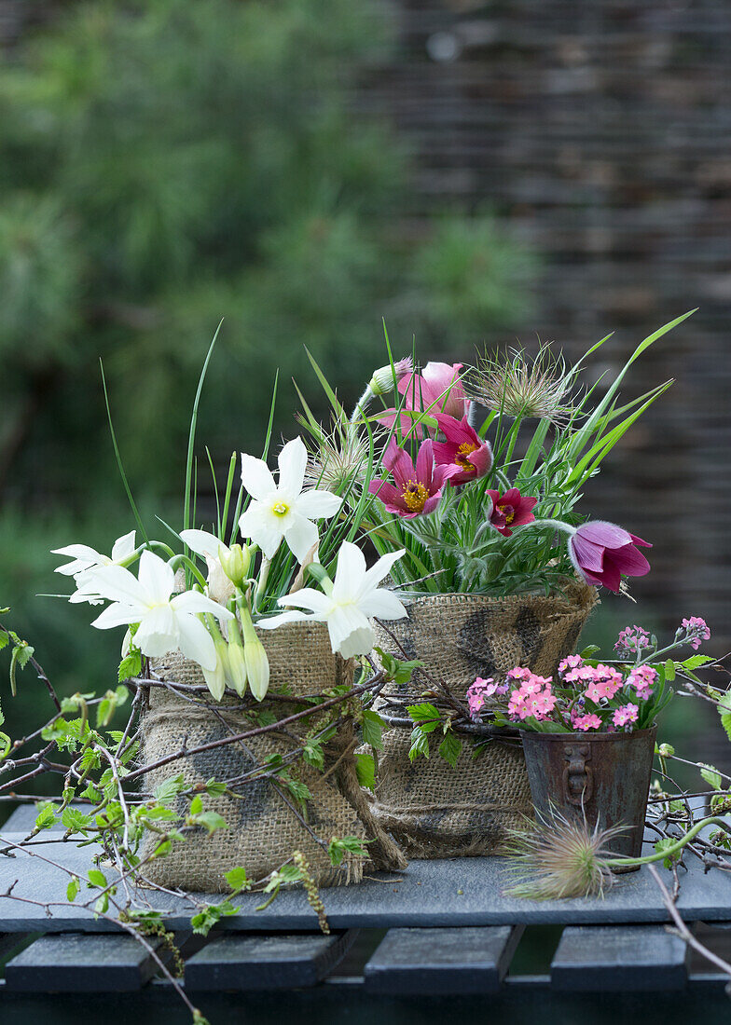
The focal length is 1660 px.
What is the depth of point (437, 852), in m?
0.91
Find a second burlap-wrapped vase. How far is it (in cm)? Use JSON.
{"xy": [260, 799], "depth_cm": 84.1}
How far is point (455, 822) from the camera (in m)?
0.91
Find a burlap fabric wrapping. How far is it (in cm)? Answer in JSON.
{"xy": [457, 662], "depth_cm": 90.1}
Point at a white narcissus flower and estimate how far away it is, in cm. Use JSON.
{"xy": [347, 602], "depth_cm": 80.6}
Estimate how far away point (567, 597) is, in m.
0.92
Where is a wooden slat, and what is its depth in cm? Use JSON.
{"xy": [266, 961], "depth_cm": 75.0}
